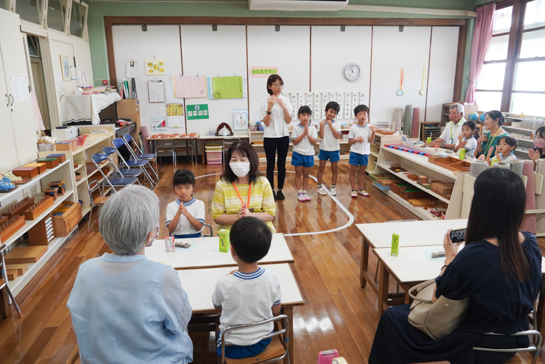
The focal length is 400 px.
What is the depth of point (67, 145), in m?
4.719
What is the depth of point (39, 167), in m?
4.012
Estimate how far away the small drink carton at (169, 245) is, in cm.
272.5
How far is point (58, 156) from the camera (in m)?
4.426
